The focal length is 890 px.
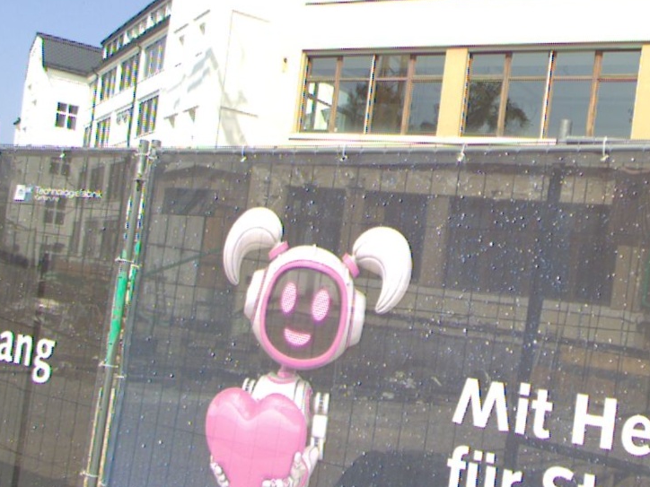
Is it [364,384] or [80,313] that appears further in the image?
[80,313]

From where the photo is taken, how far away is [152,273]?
3.62m

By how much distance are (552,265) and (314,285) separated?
0.89 meters

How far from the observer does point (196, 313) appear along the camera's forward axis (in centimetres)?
340

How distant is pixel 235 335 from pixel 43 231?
124 cm

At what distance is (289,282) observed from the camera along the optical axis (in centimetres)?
317

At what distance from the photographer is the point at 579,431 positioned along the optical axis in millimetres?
2377

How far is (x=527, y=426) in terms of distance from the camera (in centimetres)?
252

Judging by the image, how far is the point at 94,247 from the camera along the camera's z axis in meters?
3.90

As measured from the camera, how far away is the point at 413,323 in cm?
280

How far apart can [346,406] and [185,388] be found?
2.41 feet

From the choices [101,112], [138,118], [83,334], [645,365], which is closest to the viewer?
[645,365]

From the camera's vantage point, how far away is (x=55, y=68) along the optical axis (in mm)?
81535

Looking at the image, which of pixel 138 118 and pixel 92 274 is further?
pixel 138 118

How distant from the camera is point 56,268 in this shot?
3.99m

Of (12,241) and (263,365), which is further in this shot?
(12,241)

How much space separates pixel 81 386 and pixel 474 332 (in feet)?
5.96

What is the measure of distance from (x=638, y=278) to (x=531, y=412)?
0.47 meters

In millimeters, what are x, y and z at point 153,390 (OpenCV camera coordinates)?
(-646, 549, 3477)

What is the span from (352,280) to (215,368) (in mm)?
670

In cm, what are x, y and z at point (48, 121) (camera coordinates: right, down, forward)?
(-2348, -997, 8181)

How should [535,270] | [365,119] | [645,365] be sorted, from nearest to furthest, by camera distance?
[645,365] < [535,270] < [365,119]

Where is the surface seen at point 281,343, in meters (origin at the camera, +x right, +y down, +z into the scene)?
(-0.14, 0.34, 3.12)
